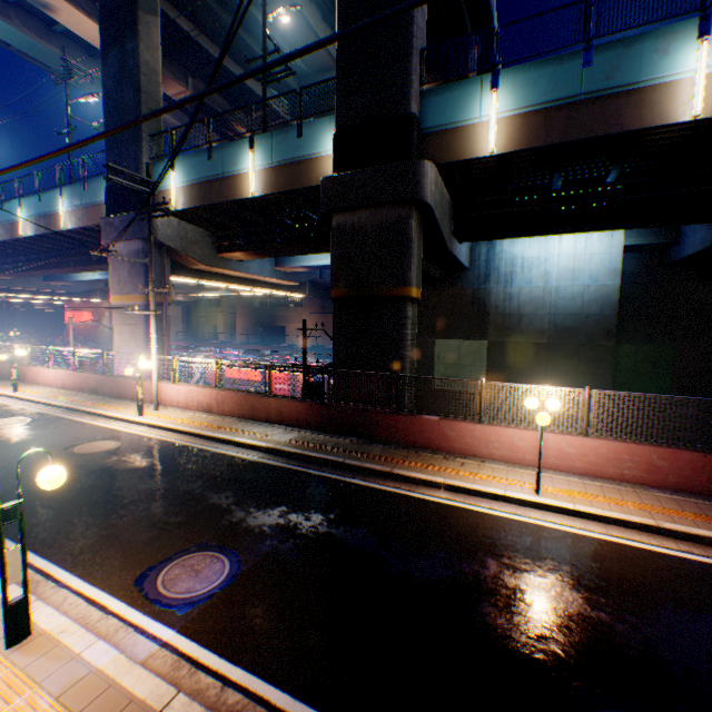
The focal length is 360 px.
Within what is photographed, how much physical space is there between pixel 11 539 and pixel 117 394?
1212 centimetres

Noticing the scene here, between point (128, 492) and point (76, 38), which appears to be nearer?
point (128, 492)

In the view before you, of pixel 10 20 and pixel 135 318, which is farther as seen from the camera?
pixel 10 20

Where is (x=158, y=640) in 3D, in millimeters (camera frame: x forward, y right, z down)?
(4461, -2474, 3562)

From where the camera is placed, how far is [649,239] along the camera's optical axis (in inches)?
667

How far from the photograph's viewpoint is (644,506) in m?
7.61

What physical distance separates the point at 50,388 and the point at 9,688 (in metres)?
20.5

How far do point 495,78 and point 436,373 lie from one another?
14376 millimetres

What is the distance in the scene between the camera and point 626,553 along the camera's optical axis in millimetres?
6352

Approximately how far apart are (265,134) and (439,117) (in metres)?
7.56

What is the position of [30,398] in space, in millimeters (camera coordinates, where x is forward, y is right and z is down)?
(16953, -15496, 2040)

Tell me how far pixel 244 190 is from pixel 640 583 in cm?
1787

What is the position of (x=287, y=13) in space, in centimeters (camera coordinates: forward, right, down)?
(2366, -455, -2273)

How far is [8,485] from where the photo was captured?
852cm

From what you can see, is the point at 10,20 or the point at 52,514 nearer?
the point at 52,514

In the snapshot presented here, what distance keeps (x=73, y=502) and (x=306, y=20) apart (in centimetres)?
3082

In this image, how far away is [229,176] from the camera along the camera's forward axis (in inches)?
642

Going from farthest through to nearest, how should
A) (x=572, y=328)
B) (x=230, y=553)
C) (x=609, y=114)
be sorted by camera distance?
1. (x=572, y=328)
2. (x=609, y=114)
3. (x=230, y=553)

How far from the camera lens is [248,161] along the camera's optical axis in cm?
1574

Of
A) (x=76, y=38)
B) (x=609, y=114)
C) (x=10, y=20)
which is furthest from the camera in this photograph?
(x=76, y=38)

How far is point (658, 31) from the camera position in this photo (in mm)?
9594

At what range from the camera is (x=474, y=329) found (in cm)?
2062

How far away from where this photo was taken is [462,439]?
407 inches
